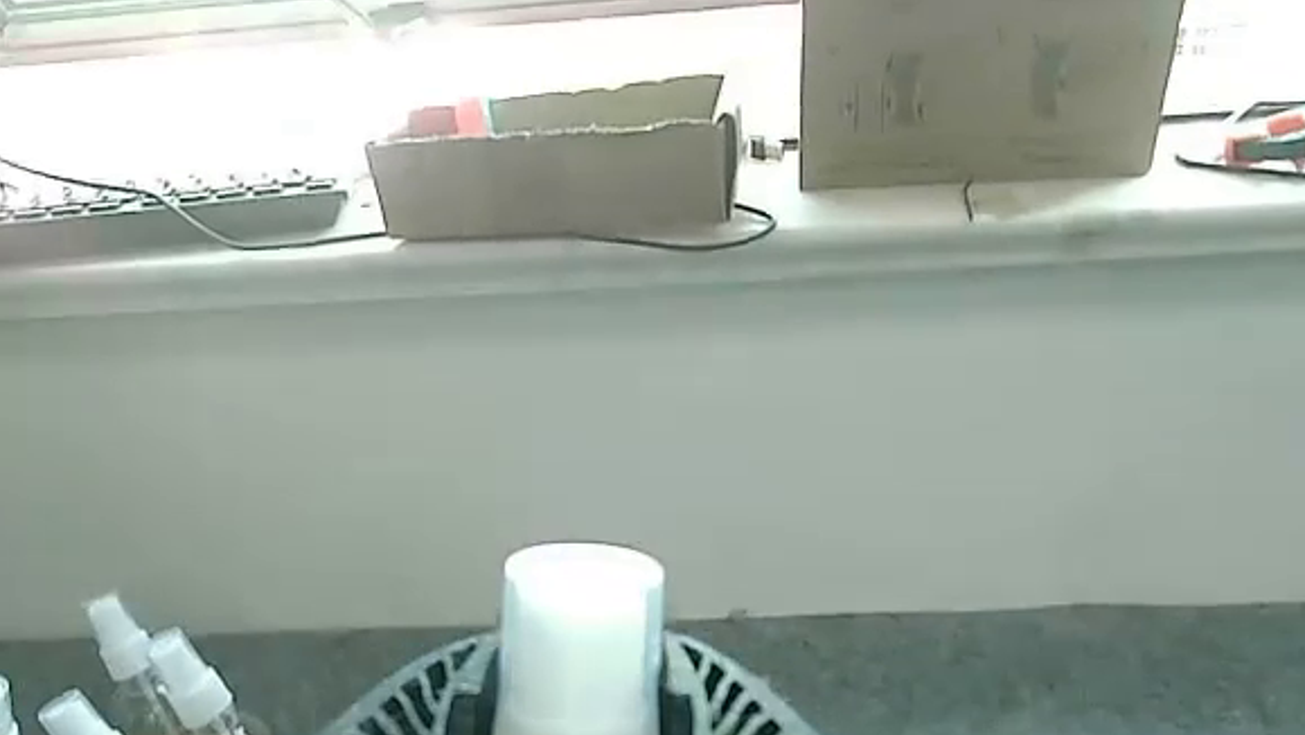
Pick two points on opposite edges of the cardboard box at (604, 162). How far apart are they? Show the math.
Actual size ≈ 18.3 cm
Edges: (377, 191), (739, 146)
Size in the image = √((739 − 377)² + (191 − 146)²) = 365 px
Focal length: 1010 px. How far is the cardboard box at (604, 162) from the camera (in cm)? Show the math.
Depth = focal length × actual size ÷ size in the image = 1010 × 18.3 ÷ 365 = 50.6 cm
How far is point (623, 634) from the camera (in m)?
0.122
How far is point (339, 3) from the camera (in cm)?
88.3
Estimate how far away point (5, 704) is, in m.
0.425
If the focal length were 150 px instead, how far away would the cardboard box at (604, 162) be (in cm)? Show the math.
Depth = focal length × actual size ÷ size in the image = 150 × 18.3 ÷ 365 = 7.5 cm
